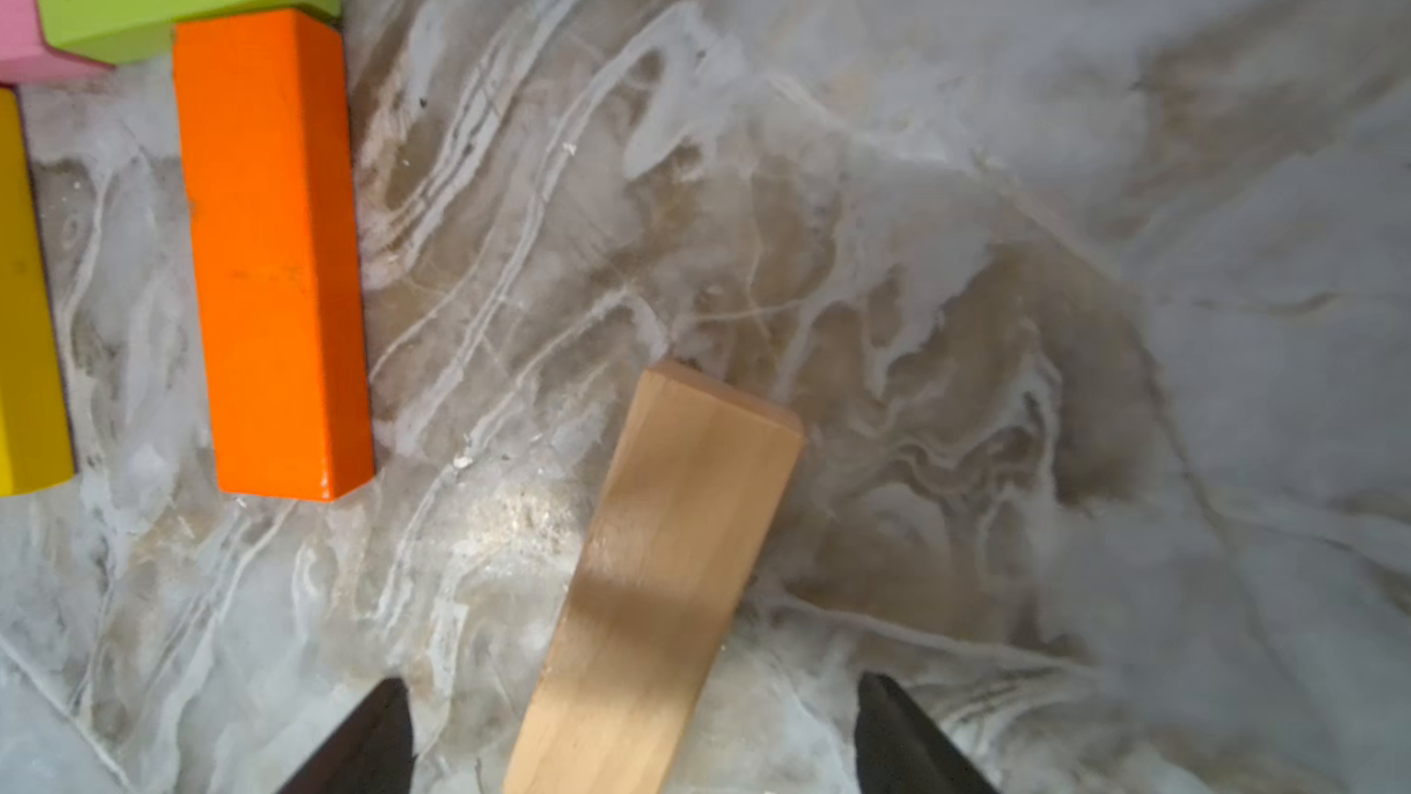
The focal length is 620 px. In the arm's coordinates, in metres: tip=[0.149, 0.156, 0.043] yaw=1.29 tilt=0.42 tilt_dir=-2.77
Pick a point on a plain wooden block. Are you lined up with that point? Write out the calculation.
Plain wooden block: at (654, 611)
Spot straight below the gripper: (665, 648)
Error right in the image ≈ -0.002 m
Error up in the image ≈ 0.007 m
Image right, in the arm's axes = (cos(yaw), sin(yaw)) = (cos(1.29), sin(1.29)) = (0.277, 0.961)
Image up, in the arm's axes = (-sin(yaw), cos(yaw)) = (-0.961, 0.277)
Move = error right * image right + error up * image up = -0.002 * (0.277, 0.961) + 0.007 * (-0.961, 0.277) = (-0.007, 0.000) m
New position = tip + move = (0.149, 0.156) + (-0.007, 0.000) = (0.142, 0.156) m
Distance to move = sqrt((-0.007)^2 + 0.000^2) = 0.007 m
Lined up (within 0.02 m)? 0.007 < 0.02, so yes
